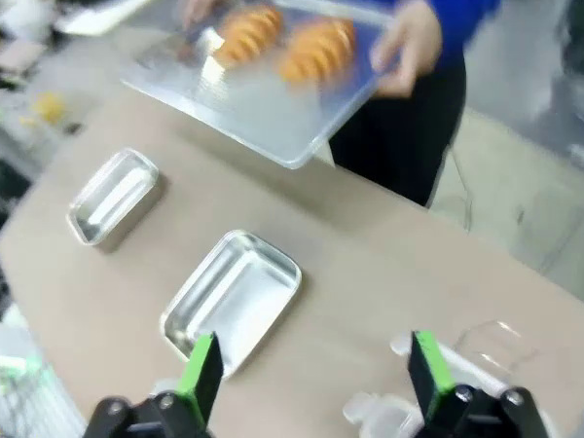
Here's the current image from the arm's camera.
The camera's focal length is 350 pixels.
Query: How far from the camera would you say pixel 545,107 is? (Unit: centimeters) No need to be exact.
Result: 150 cm or so.
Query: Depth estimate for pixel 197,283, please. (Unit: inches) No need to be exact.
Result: Its depth is about 19 in.
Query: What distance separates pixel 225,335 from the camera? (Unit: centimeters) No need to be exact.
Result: Approximately 46 cm.
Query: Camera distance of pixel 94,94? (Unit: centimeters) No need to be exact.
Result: It's about 243 cm away.
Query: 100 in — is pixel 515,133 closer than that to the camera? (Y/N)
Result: Y
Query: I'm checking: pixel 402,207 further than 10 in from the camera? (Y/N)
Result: Y
